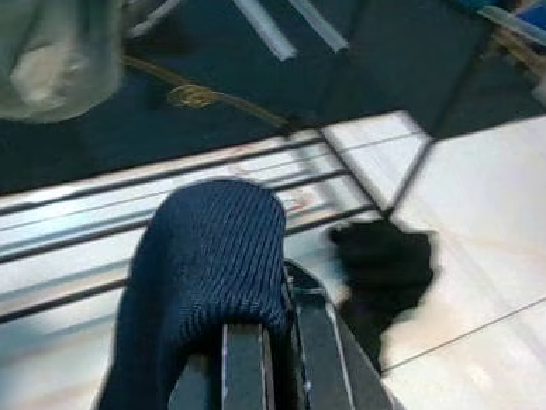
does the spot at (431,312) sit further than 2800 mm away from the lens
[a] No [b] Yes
[a]
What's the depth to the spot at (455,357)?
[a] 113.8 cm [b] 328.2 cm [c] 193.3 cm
[a]
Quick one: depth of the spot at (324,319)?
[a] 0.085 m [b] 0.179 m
[a]
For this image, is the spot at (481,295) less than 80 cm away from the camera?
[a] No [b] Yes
[a]
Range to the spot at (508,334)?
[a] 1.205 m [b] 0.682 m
[a]
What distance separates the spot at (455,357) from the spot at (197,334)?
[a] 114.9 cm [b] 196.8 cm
[a]
